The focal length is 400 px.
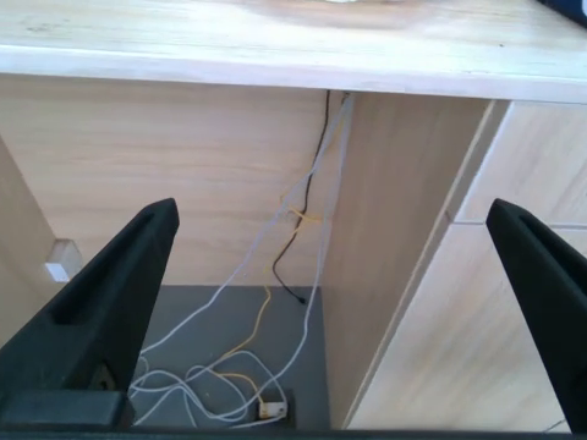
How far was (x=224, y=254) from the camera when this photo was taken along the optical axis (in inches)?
47.27

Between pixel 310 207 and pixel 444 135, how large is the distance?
65.6 centimetres

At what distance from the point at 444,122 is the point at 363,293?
0.394 m

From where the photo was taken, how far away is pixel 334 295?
3.387 feet

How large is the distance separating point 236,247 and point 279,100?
18.61 inches

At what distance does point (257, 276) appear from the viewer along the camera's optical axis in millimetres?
1273

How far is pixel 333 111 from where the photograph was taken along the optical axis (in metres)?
0.858

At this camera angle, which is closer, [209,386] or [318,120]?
[318,120]

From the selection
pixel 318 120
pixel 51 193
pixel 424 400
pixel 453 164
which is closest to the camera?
pixel 453 164

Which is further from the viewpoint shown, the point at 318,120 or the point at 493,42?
the point at 318,120

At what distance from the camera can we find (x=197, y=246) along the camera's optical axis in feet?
3.852

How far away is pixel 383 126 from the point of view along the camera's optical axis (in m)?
0.636

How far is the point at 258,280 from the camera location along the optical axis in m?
1.289

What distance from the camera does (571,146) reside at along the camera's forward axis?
307mm

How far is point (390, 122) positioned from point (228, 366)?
818mm

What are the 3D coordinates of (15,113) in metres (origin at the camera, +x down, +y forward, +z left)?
(-0.220, 0.882, 0.572)

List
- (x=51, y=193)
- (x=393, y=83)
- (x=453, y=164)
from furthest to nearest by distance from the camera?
(x=51, y=193), (x=453, y=164), (x=393, y=83)

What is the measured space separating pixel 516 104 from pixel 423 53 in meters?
0.074

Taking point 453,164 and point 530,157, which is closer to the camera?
point 530,157

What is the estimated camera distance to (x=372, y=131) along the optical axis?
0.693 meters

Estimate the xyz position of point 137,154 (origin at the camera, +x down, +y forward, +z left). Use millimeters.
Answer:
(-147, 953, 351)

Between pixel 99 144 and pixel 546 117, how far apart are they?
0.891m

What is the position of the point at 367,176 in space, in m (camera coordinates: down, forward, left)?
(-0.076, 0.728, -0.130)
